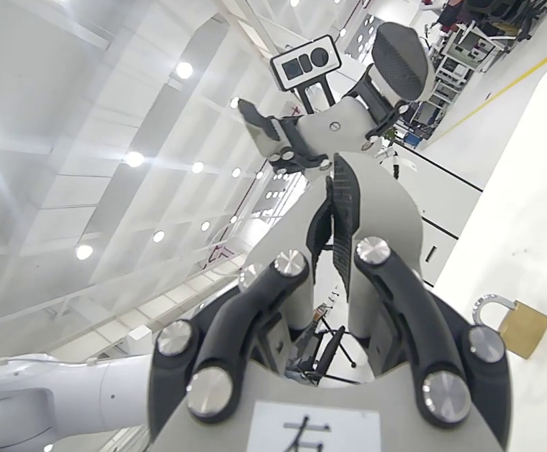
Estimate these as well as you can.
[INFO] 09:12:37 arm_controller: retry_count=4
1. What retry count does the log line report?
4 retries
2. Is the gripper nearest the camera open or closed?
The nearest gripper is closed or very nearly closed.
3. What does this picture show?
A robot's wrist camera looks past its own gripper fingers at another robotic gripper, with a brass-coloured padlock on a white surface and a large, brightly lit indoor hall around them.
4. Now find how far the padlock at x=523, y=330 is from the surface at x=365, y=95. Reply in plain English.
Approximately 0.26 meters.
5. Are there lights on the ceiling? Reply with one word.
Yes
